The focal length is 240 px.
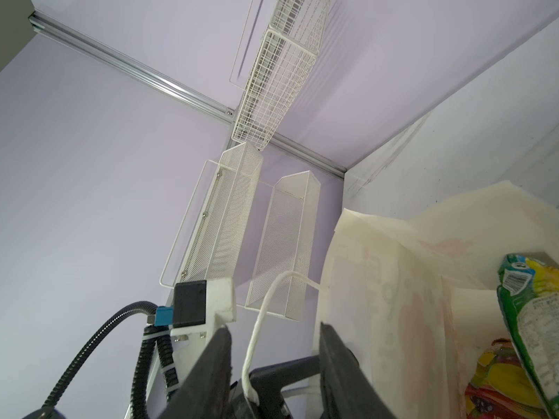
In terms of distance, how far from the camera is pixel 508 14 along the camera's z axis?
0.398 metres

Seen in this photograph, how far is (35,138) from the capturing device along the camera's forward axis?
505mm

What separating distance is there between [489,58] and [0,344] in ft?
3.346

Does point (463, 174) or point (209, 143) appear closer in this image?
point (463, 174)

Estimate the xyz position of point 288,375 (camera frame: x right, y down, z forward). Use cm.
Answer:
(0.5, 10.7, 16.6)

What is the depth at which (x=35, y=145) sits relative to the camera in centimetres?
50.2

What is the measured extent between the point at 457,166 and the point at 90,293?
75.1 cm

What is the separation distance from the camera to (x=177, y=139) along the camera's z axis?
25.04 inches

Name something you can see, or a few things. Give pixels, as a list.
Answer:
- cord handle (259, 318)

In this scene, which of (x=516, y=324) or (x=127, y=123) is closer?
(x=516, y=324)

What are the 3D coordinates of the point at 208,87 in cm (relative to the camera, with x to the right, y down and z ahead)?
(-20.4, -32.5, 65.3)

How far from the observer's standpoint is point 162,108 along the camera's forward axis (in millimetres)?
645

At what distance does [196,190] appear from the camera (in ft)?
2.001

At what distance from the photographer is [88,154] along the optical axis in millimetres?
538

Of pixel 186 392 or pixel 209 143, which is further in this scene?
pixel 209 143

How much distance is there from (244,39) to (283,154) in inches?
13.29

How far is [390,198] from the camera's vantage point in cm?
57.3

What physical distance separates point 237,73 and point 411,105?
43.8cm
